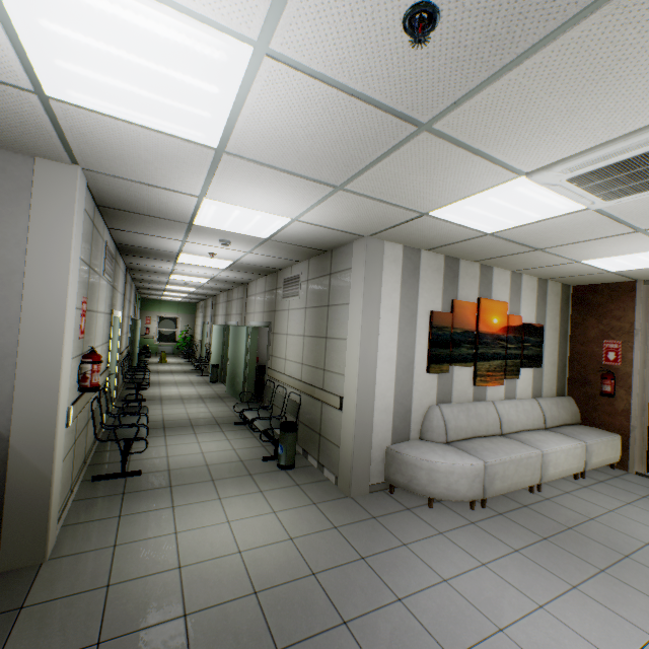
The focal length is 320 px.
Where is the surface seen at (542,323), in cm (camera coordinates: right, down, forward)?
(404, -1, 603)

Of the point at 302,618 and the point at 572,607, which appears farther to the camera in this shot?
the point at 572,607

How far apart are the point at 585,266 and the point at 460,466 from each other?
3.60 meters

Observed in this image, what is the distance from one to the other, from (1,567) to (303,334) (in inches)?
165

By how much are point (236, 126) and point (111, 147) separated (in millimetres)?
1084

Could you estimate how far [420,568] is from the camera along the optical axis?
2885 mm

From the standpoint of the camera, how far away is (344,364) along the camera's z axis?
4.43 m

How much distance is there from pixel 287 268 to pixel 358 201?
3.70 metres

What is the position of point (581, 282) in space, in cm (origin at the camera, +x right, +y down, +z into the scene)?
(482, -79, 609)

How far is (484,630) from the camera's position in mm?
2307

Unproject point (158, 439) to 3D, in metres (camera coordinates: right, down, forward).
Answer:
(-2.86, 1.99, 5.60)

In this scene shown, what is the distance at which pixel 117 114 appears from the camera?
78.6 inches

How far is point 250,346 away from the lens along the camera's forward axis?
8664 mm

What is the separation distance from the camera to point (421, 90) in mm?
1646

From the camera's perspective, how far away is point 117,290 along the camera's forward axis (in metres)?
6.41

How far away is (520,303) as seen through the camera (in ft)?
18.7

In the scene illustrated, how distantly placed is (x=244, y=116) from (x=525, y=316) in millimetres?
5710

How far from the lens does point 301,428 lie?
18.0 feet

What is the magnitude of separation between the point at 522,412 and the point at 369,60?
5.67 metres

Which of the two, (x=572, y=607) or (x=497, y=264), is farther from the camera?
(x=497, y=264)

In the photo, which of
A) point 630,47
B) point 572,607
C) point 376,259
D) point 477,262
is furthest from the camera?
point 477,262

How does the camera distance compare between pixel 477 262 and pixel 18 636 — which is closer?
pixel 18 636

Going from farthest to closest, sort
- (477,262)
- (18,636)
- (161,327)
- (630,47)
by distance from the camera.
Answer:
1. (161,327)
2. (477,262)
3. (18,636)
4. (630,47)
